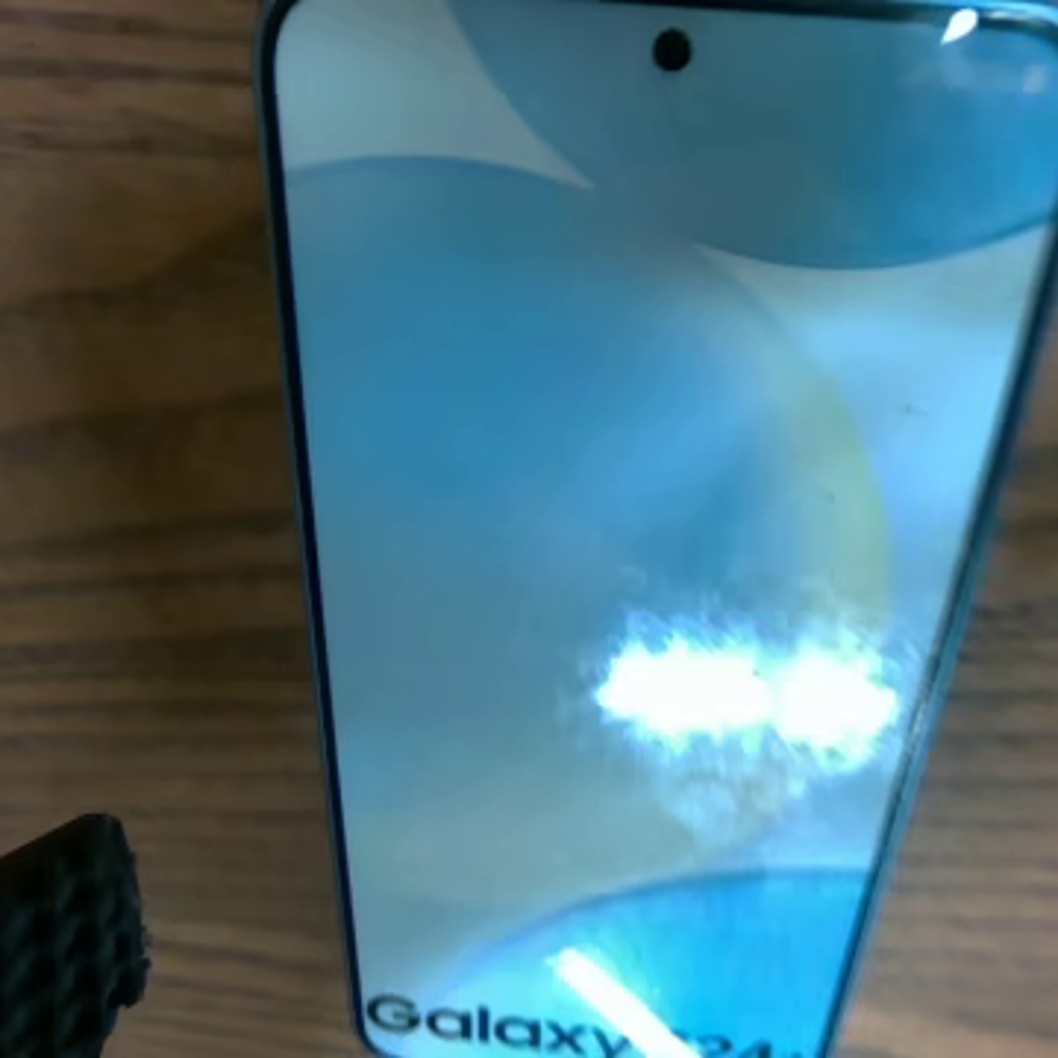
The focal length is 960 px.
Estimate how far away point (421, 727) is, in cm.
12.1
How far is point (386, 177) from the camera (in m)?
0.089
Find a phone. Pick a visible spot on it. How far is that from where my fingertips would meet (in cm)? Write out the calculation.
Where the fingertips would meet: pixel (592, 869), depth ~ 9.5 cm
Phone: pixel (674, 230), depth ~ 8.9 cm
Forward = object depth - fingertip depth = 8.9 - 9.5 = -0.6 cm
Right of the fingertips ~ 0.8 cm
Down from the fingertips ~ -6.2 cm
Distance = sqrt(forward**2 + right**2 + down**2) = sqrt((-0.6)**2 + 0.8**2 + (-6.2)**2) = 6.3 cm
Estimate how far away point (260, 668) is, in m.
0.128
